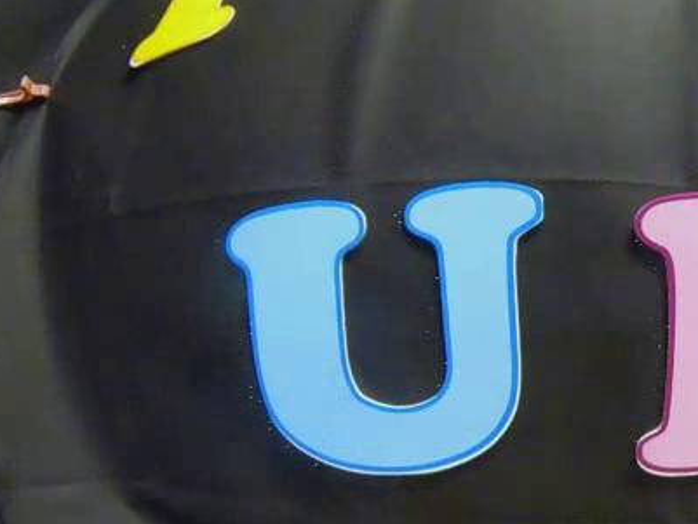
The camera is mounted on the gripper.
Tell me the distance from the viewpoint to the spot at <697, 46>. 18.2 in
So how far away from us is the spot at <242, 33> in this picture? 27.8 in
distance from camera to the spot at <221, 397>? 24.4 in
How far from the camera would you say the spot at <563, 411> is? 18.0 in
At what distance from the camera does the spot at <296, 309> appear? 22.5 in
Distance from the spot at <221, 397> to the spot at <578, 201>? 17.6 in
